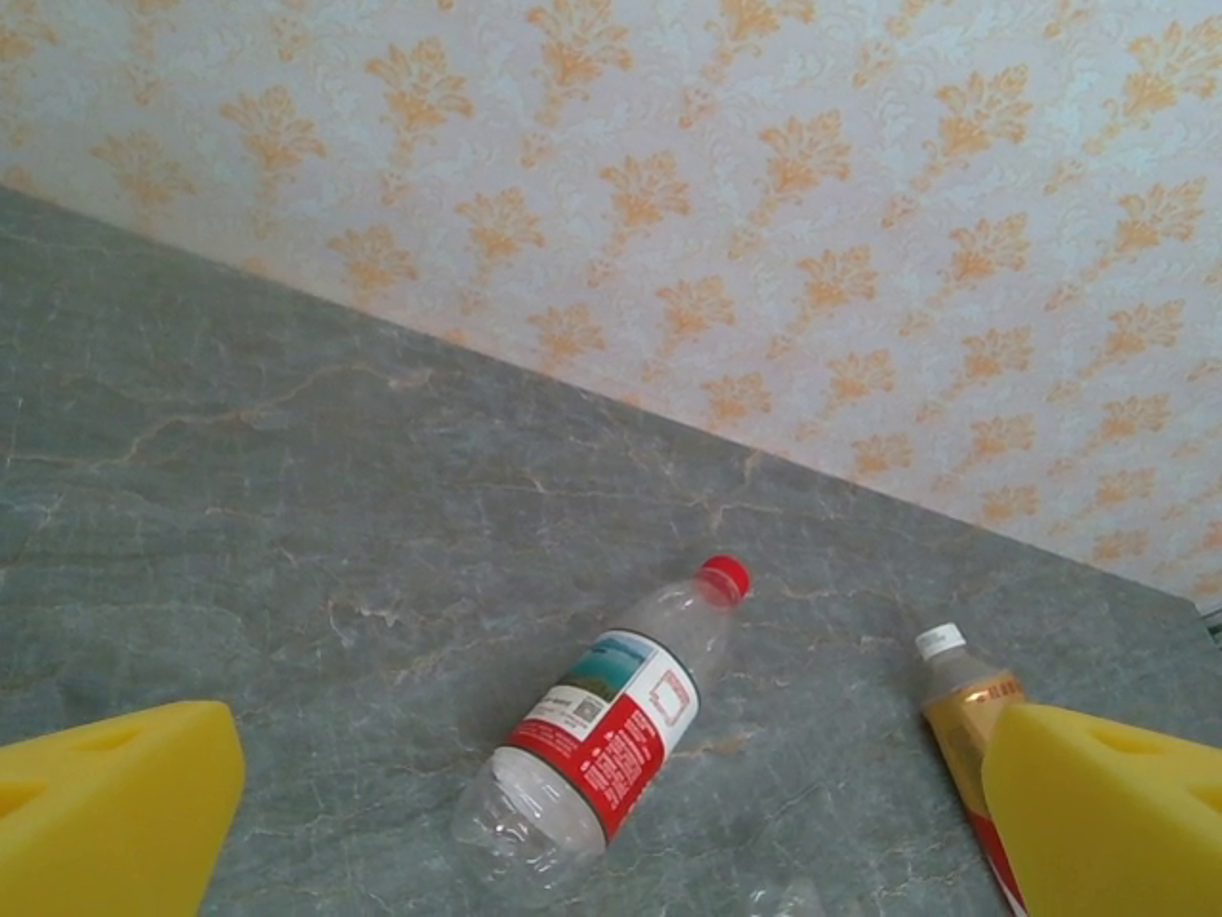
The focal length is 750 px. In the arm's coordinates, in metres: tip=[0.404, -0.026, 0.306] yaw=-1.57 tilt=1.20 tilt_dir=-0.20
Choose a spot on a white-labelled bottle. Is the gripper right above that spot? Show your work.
White-labelled bottle: at (554, 793)
Spot straight below the gripper: below the image
Gap right in the image ~ 0.090 m
Gap up in the image ~ 0.066 m
Image right, in the arm's axes = (cos(yaw), sin(yaw)) = (cos(-1.57), sin(-1.57)) = (0.001, -1.000)
Image up, in the arm's axes = (-sin(yaw), cos(yaw)) = (1.000, 0.001)
Move = gap right * image right + gap up * image up = 0.090 * (0.001, -1.000) + 0.066 * (1.000, 0.001) = (0.066, -0.090) m
New position = tip + move = (0.404, -0.026) + (0.066, -0.090) = (0.470, -0.116) m
Distance to move = sqrt(0.066**2 + (-0.090)**2) = 0.112 m
Lined up (within 0.02 m)? 0.112 >= 0.02, so no
